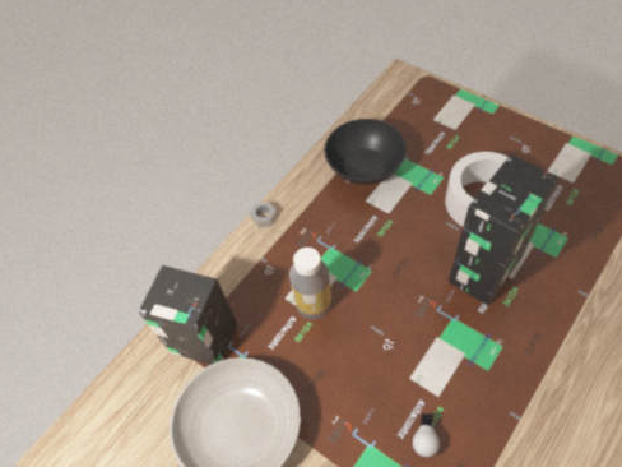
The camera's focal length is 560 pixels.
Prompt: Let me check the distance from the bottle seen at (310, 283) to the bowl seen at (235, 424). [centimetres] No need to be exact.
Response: Roughly 19 cm in a straight line.

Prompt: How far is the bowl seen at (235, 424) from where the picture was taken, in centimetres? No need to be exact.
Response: It's 65 cm away.

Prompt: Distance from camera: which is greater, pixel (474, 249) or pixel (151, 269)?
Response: Pixel (151, 269), I'd say.

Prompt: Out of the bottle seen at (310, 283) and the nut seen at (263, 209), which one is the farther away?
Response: It's the nut.

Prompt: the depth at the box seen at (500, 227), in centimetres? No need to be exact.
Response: Maybe 59 cm.

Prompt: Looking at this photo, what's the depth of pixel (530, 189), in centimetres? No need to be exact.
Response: Approximately 60 cm.

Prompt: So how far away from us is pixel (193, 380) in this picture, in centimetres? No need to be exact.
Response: Pixel (193, 380) sits about 65 cm away.

